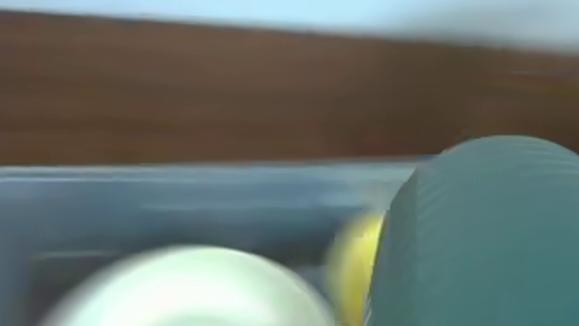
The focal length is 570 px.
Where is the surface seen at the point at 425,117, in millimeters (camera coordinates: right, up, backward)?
(145, 49, -584)

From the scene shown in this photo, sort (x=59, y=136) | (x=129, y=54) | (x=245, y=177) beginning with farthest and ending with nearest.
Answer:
(x=129, y=54), (x=59, y=136), (x=245, y=177)

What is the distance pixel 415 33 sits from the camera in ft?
1.985

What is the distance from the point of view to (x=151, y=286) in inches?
15.26

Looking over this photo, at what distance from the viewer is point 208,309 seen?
1.378 ft

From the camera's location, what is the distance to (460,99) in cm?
60.7

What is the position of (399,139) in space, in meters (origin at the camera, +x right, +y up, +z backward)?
(0.113, 0.024, -0.566)

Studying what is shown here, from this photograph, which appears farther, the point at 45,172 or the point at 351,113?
the point at 351,113

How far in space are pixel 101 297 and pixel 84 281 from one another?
0.273 feet

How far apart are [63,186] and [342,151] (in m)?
0.274

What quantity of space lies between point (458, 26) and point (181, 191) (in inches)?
15.23

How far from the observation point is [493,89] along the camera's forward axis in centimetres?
62.6

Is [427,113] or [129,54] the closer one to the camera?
[129,54]

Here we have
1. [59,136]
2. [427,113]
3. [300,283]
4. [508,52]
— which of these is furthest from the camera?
[508,52]

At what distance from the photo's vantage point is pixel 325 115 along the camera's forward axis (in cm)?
55.4

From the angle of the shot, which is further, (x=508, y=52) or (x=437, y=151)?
(x=508, y=52)

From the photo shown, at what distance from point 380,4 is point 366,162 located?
15.9 centimetres

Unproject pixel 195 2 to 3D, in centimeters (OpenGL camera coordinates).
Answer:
(-8.4, 14.7, -53.1)

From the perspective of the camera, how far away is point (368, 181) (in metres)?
0.387

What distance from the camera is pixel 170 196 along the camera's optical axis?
0.365m

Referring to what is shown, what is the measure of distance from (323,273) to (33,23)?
1.081 ft

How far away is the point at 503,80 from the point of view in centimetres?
63.5
